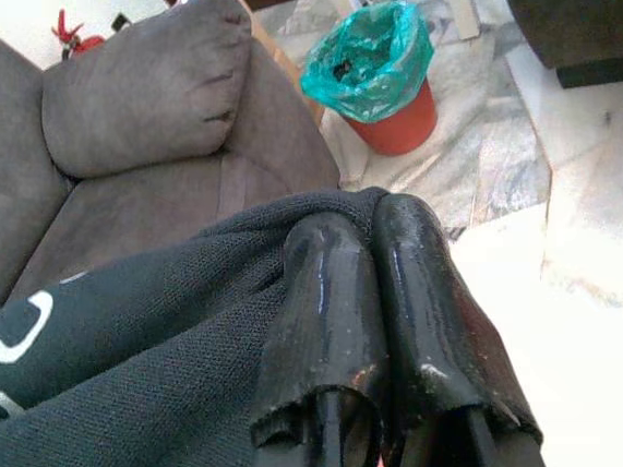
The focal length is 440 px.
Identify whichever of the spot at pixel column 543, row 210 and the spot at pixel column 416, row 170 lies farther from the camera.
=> The spot at pixel column 416, row 170.
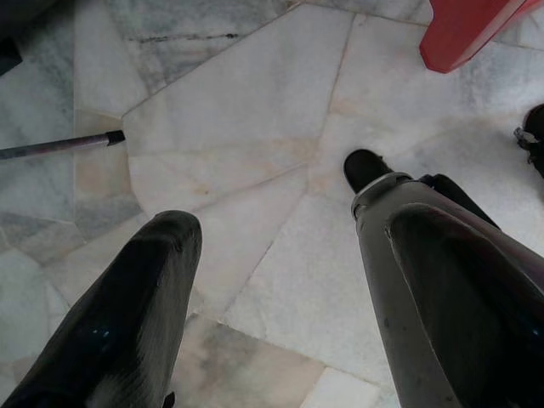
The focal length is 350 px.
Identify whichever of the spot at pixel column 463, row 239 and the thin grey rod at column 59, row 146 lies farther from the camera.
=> The thin grey rod at column 59, row 146.
